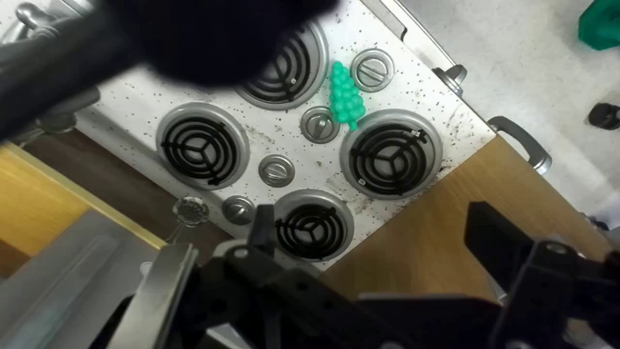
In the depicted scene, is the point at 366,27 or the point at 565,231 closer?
the point at 565,231

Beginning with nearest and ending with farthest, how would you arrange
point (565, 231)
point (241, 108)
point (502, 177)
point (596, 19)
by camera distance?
point (565, 231), point (502, 177), point (241, 108), point (596, 19)

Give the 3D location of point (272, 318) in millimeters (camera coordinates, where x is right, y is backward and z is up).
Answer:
(-10, -93, -37)

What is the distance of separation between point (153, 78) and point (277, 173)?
0.692ft

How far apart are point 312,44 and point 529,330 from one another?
0.405 meters

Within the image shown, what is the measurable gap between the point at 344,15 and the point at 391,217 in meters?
0.293

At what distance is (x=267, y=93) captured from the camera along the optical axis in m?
0.461

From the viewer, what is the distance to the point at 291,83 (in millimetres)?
450

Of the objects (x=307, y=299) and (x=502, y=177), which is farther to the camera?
(x=502, y=177)

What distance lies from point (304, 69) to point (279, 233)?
0.858 feet

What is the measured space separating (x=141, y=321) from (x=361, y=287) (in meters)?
0.451

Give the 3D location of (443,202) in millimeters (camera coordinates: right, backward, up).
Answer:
(175, -466, -35)

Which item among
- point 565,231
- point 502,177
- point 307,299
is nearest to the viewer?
point 307,299

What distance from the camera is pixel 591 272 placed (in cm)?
11.2

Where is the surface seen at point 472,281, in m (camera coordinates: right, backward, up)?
(0.164, -0.359, -0.107)

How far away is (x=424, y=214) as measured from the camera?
0.484 m

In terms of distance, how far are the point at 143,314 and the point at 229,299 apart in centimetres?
3.0

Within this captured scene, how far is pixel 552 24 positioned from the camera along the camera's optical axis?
908 mm

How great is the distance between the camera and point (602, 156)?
105.3 centimetres

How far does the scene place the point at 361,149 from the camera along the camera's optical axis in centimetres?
47.0

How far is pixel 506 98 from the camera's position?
100.6 cm

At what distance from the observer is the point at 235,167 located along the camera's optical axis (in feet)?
1.687

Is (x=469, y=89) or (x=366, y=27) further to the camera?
(x=469, y=89)
